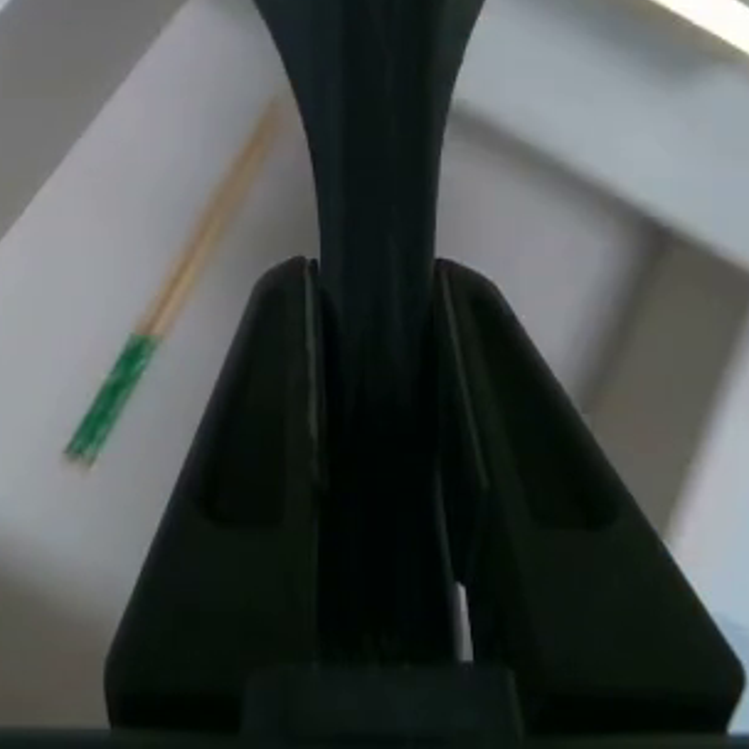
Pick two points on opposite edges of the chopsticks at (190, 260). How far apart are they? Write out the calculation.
True span ≈ 23.4 cm
Edge pixels: (75, 462), (280, 105)
Span in the image = sqrt((280 - 75)^2 + (462 - 105)^2) = 412 px
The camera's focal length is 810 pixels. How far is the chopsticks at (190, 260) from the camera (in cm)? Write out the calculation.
Depth = focal length * true span / span in the image = 810 * 23.4 / 412 = 46.0 cm
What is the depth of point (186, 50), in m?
0.483
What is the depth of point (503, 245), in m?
0.490
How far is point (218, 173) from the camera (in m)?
0.469
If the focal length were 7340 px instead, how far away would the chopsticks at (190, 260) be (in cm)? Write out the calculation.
Depth = focal length * true span / span in the image = 7340 * 23.4 / 412 = 416.9 cm
